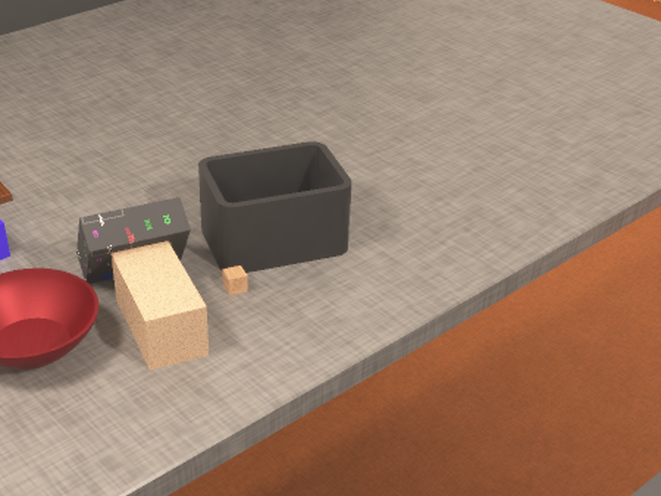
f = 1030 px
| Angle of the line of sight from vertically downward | 56° |
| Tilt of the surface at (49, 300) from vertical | 41° |
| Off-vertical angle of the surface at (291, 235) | 0° |
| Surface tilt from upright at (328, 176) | 0° |
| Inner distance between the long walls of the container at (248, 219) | 3.3 in |
